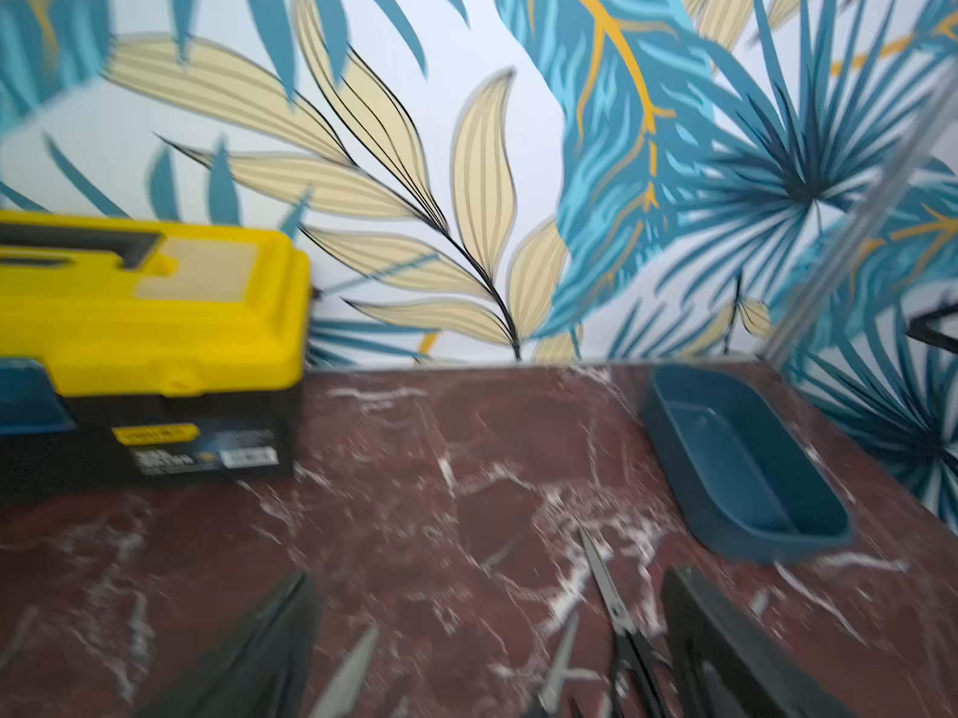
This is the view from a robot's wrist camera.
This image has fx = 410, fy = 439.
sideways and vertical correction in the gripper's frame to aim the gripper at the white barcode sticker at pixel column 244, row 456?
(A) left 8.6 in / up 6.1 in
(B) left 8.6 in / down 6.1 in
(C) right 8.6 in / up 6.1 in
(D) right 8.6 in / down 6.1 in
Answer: (B)
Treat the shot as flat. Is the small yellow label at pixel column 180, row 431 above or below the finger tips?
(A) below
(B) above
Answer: (B)
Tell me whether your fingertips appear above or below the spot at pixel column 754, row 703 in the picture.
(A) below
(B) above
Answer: (B)
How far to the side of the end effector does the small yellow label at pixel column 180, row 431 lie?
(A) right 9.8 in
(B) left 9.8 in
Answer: (B)
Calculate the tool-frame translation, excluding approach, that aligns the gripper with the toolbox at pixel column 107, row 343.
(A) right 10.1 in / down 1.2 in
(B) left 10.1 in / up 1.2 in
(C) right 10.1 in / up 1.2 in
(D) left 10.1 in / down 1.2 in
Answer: (D)
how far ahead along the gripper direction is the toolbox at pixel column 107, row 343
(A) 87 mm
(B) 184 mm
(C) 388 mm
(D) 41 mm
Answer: (B)
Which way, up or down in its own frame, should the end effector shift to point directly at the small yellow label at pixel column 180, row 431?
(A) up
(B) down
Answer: (B)
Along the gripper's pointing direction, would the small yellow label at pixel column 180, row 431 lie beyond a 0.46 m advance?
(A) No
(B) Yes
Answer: (A)
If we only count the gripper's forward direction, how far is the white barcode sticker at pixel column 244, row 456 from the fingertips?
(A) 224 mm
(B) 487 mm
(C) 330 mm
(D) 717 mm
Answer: (A)
